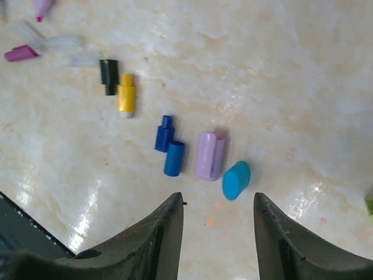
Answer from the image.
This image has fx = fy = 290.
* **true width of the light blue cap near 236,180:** 2.2 cm
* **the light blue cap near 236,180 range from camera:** 22.8 cm
